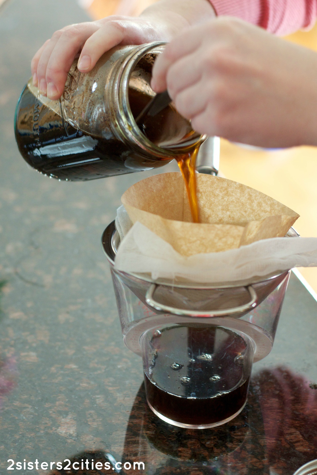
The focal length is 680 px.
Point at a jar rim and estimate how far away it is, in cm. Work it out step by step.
Pixel: (128, 114)
Endpoints: (127, 56), (161, 158)
Apparent size = √((161 - 127)² + (158 - 56)²) = 108 px
Actual size ≈ 7.9 cm
Distance from the camera = focal length · actual size / apparent size = 680 · 7.9 / 108 = 49.7 cm
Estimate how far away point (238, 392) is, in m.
0.52
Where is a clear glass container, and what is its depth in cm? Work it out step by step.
Pixel: (196, 339)
Endpoints: (102, 242), (247, 383)
Apparent size = √((247 - 102)² + (383 - 242)²) = 202 px
Actual size ≈ 15.5 cm
Distance from the camera = focal length · actual size / apparent size = 680 · 15.5 / 202 = 52.2 cm
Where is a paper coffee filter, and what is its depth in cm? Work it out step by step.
Pixel: (216, 213)
Endpoints: (122, 203), (293, 222)
Apparent size = √((293 - 122)² + (222 - 203)²) = 172 px
Actual size ≈ 13.3 cm
Distance from the camera = focal length · actual size / apparent size = 680 · 13.3 / 172 = 52.6 cm
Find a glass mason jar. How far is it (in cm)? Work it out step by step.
Pixel: (101, 121)
Endpoints: (16, 137), (174, 108)
Apparent size = √((174 - 16)² + (137 - 108)²) = 161 px
Actual size ≈ 12.6 cm
Distance from the camera = focal length · actual size / apparent size = 680 · 12.6 / 161 = 53.2 cm
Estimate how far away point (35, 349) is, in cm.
58.8
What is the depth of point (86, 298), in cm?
65.1
